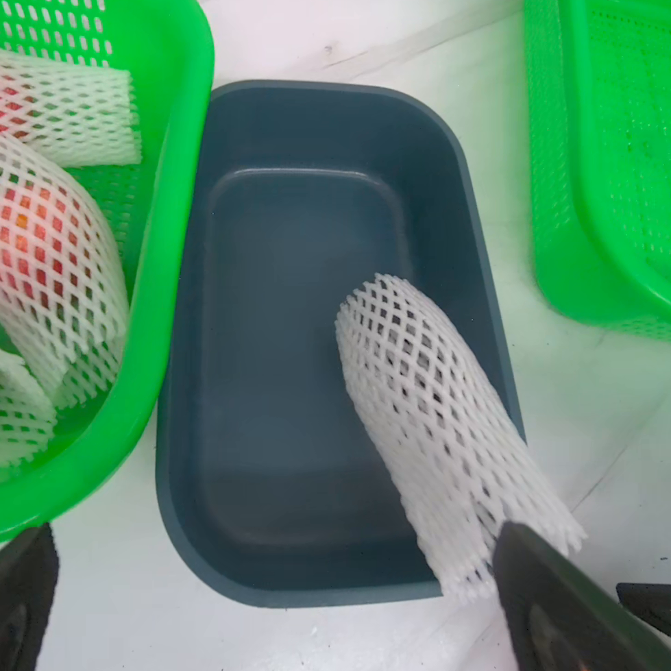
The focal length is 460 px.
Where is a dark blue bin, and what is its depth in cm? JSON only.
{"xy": [338, 95], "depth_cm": 26.5}
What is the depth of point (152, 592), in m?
0.23
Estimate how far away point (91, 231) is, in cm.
22.3
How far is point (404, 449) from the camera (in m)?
0.20
